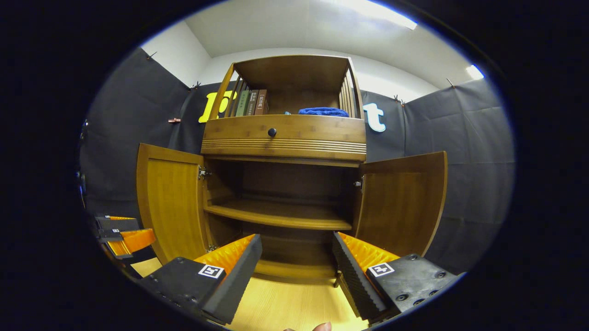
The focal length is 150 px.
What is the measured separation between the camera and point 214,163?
1.679 feet

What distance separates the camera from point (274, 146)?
1.375 feet

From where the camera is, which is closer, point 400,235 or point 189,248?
point 400,235

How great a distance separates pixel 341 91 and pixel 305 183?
644 millimetres

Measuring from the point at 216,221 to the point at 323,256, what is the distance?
1.822 feet

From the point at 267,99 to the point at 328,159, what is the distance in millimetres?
582

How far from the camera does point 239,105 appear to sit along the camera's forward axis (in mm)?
654

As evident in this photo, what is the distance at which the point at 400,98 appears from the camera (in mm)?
1005

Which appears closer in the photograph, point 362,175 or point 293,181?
point 362,175

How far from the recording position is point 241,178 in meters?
0.774

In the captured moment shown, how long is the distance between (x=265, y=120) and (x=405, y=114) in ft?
4.097

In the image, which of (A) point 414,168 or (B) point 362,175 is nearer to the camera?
(A) point 414,168

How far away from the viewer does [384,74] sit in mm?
1063

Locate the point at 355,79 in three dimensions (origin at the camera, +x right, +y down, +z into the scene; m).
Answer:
(0.234, -0.398, 0.444)

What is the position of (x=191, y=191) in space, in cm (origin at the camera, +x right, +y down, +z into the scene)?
(-34.0, 8.4, 39.2)

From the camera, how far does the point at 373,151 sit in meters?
0.940

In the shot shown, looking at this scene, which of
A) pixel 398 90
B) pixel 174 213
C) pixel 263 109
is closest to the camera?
pixel 174 213

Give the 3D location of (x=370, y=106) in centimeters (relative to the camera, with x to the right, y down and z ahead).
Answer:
(58.9, -55.4, 96.0)

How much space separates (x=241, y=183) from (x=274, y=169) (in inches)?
8.01

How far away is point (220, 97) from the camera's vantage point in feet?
1.643

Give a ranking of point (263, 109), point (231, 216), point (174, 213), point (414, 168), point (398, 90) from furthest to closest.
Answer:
point (398, 90) > point (263, 109) > point (231, 216) > point (174, 213) > point (414, 168)

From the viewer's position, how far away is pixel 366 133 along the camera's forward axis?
94.9 cm

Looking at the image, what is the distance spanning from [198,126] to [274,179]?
723 mm
